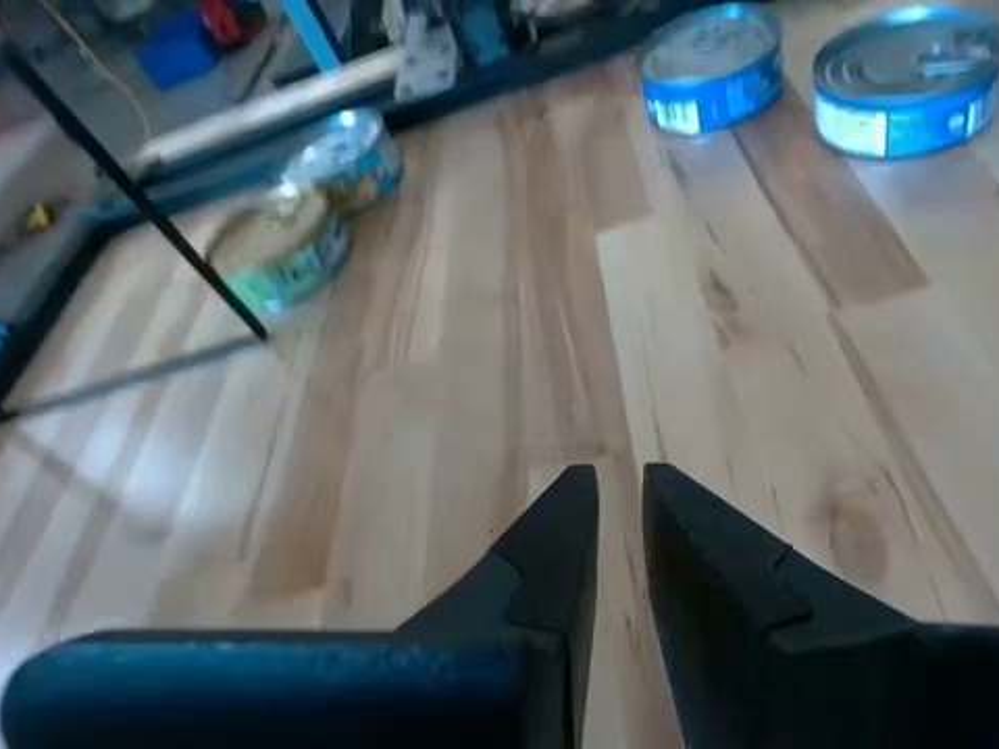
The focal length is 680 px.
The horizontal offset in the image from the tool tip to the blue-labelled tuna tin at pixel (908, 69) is 15.4 centimeters right.
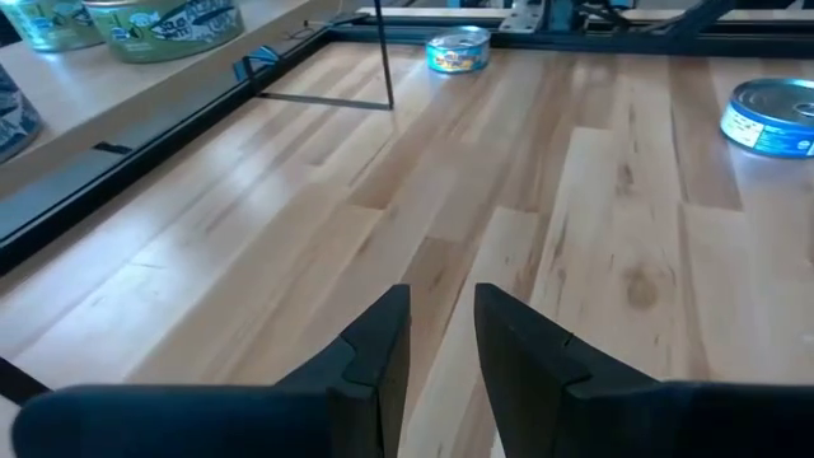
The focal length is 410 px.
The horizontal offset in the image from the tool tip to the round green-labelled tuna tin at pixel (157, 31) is 15.4 centimeters left.
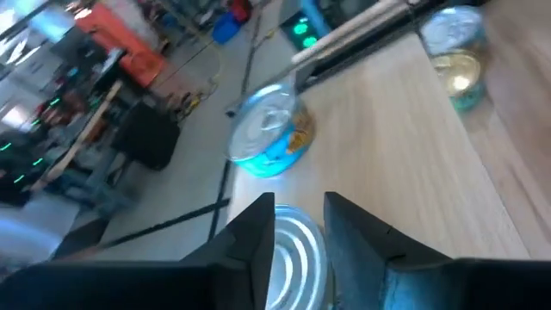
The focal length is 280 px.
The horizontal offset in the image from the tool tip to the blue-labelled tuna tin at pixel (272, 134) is 1.4 centimeters left.
